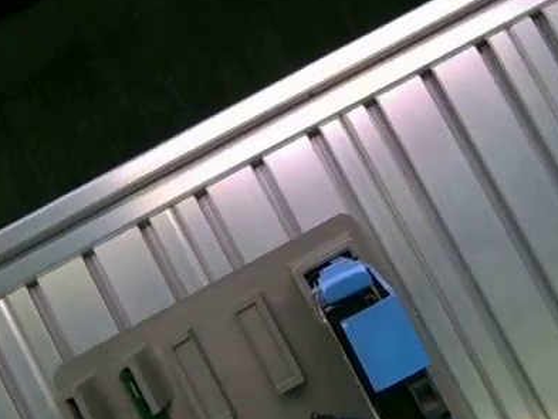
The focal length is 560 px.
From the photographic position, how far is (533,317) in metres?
0.336

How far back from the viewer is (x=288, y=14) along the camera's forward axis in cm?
114.6

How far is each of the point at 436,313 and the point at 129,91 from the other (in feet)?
3.168

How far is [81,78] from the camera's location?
1170 millimetres

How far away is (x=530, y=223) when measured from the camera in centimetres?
33.8

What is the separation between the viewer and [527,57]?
343 mm

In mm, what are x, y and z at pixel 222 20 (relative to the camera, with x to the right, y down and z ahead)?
(-117, -390, 1157)

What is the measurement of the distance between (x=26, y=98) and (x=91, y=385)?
3.264ft

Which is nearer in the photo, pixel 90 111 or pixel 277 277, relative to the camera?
pixel 277 277

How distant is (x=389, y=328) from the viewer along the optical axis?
0.609 feet

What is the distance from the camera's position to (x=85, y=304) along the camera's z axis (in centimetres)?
35.0

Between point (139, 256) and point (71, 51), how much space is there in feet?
3.154

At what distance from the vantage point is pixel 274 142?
347 mm

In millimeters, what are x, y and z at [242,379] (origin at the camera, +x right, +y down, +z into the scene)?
(-22, 101, 334)

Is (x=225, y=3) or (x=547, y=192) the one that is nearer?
(x=547, y=192)

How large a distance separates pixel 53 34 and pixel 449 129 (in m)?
1.061

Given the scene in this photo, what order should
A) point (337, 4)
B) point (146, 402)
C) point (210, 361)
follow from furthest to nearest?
point (337, 4) → point (210, 361) → point (146, 402)

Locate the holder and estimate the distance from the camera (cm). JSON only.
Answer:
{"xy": [215, 337], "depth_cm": 33.6}
